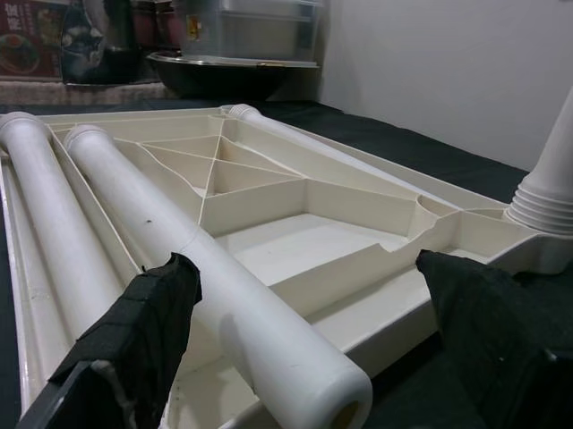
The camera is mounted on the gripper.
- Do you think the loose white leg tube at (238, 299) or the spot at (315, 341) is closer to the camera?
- The spot at (315, 341), by the look of it.
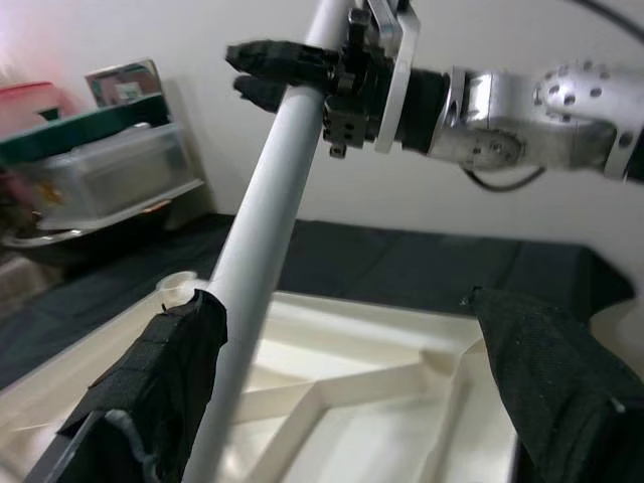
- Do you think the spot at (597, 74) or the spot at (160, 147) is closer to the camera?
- The spot at (597, 74), by the look of it.
